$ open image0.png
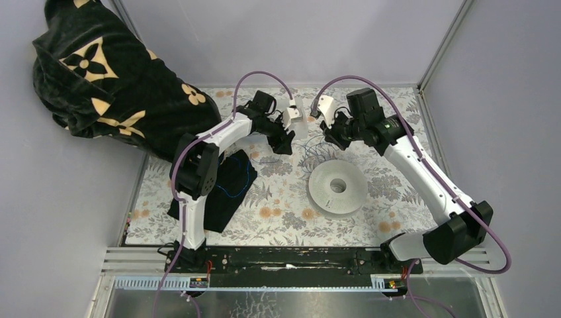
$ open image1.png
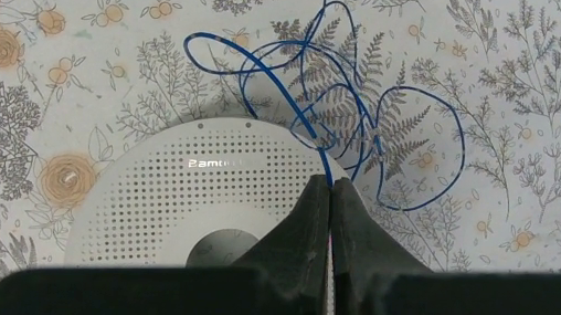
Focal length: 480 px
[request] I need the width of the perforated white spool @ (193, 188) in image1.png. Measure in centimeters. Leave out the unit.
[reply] 7.4
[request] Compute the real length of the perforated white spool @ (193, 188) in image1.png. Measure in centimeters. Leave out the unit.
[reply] 15.9
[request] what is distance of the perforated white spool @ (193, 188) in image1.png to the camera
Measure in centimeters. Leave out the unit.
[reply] 30.4
